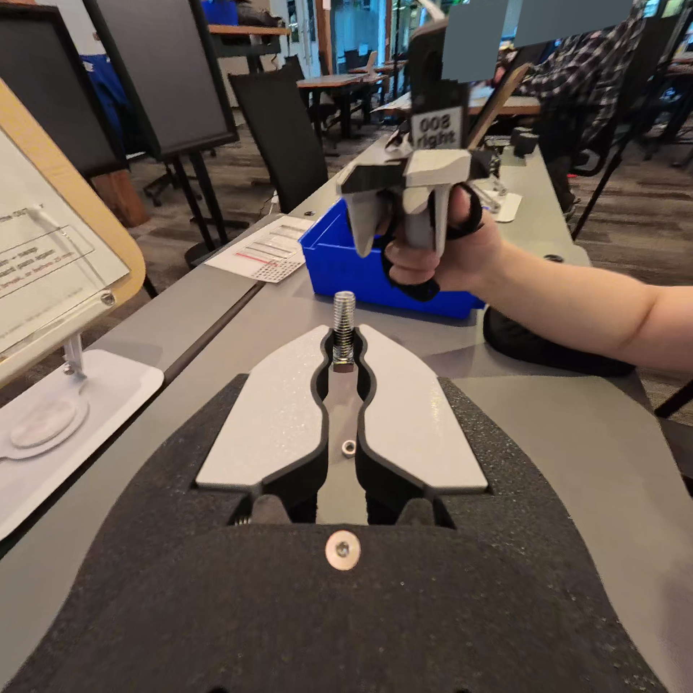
Please report the distance between the lens and the spot at pixel <162, 249>.
=> 2253 millimetres
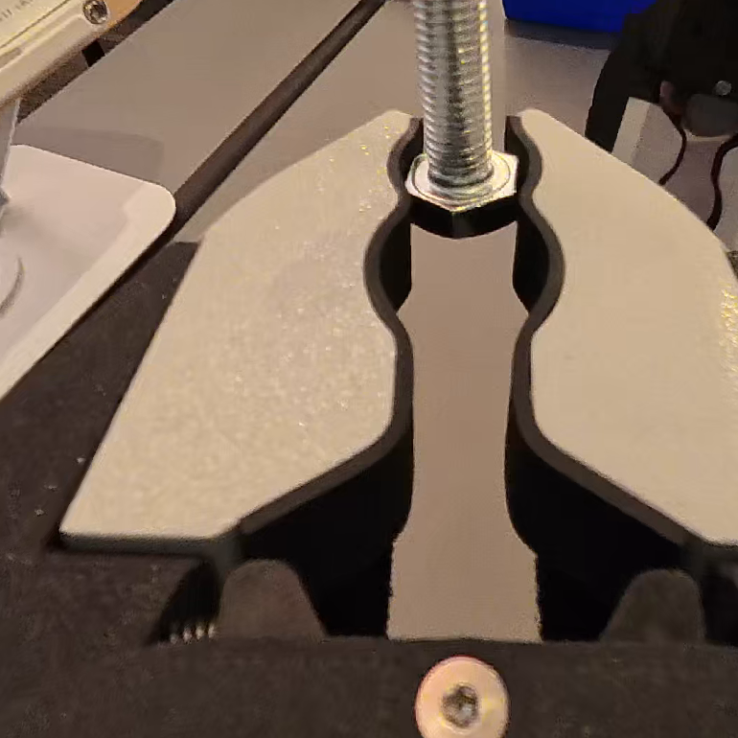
Please report the distance between the lens and the spot at pixel <466, 502>.
=> 337 millimetres
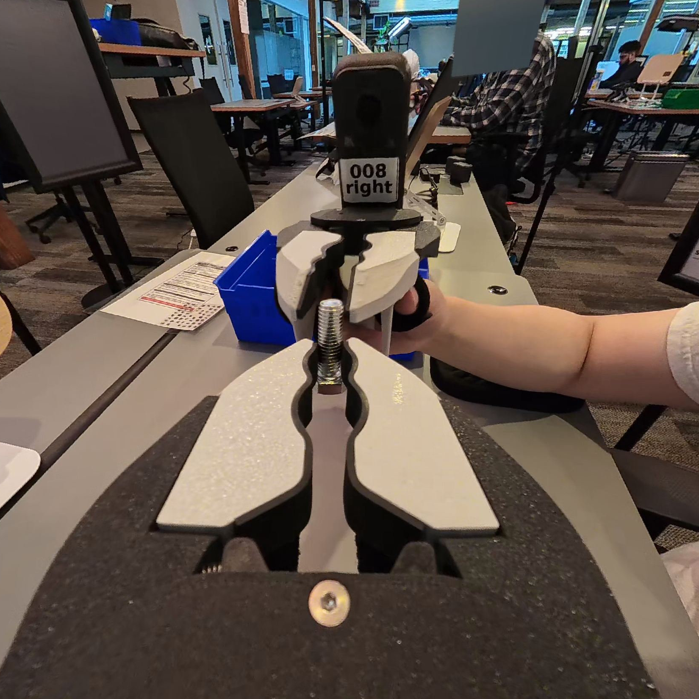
Please report the distance between the lens and the spot at pixel <522, 317>.
=> 372 millimetres
